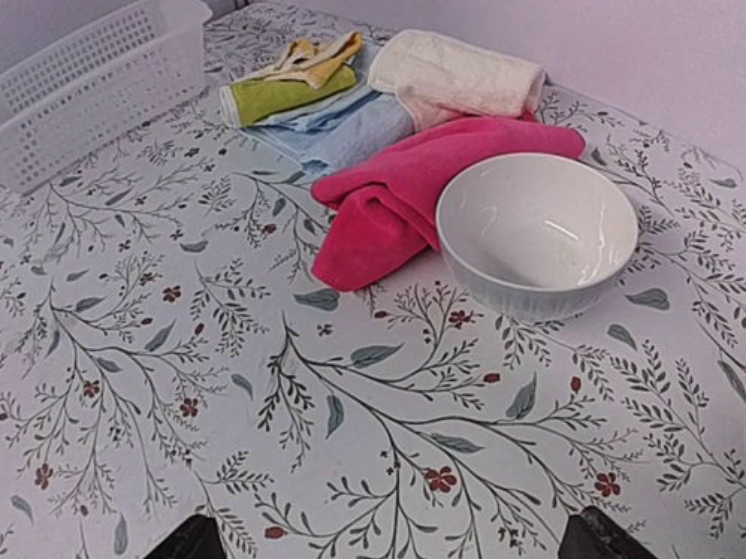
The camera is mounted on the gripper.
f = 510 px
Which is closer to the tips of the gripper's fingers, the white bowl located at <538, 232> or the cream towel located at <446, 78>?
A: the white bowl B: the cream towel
A: the white bowl
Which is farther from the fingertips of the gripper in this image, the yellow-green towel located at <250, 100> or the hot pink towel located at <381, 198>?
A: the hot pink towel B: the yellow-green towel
B: the yellow-green towel
